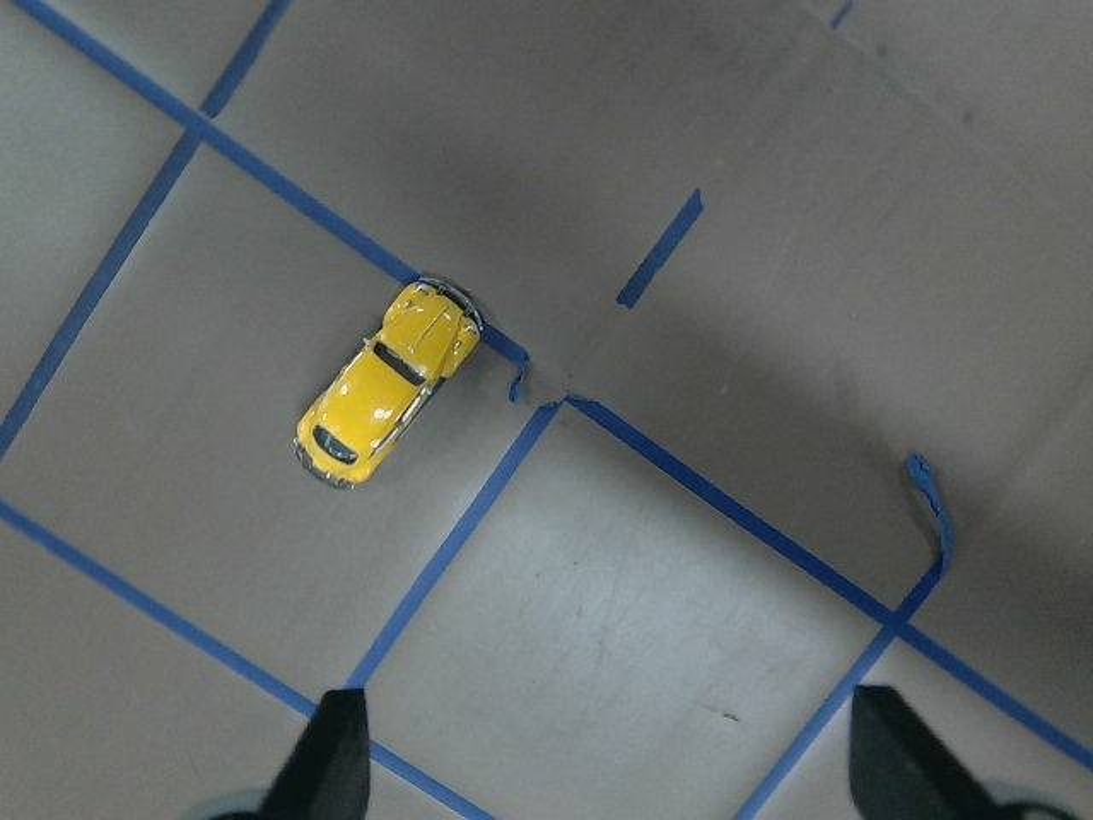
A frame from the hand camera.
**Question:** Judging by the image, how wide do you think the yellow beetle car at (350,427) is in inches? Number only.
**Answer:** 1.7

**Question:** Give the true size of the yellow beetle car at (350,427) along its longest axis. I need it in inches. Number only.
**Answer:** 5.0

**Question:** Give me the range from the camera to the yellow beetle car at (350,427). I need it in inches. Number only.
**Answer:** 15.9

